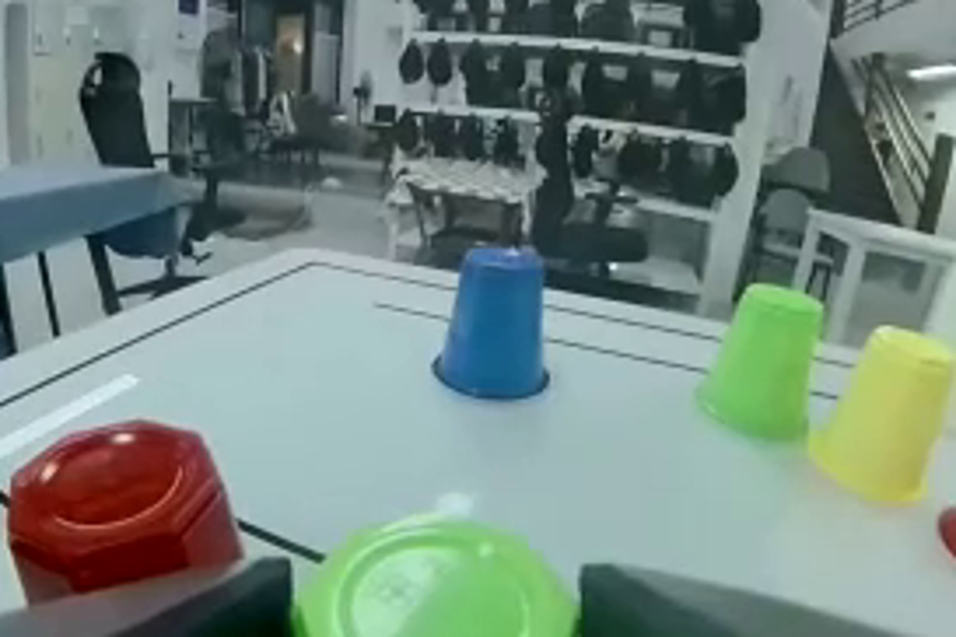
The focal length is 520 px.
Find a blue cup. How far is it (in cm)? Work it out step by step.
Position in the image: (492, 358)
Opposite edges: (449, 323), (541, 323)
Span in pixels = 541 - 449 = 92 px
Physical span ~ 5.2 cm
Distance from the camera = focal length * physical span / span in pixels = 520 * 5.2 / 92 = 29.4 cm
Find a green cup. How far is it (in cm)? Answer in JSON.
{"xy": [754, 390], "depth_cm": 27.5}
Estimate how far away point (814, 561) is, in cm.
18.4
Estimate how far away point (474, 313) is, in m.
0.297
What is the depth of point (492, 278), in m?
0.289
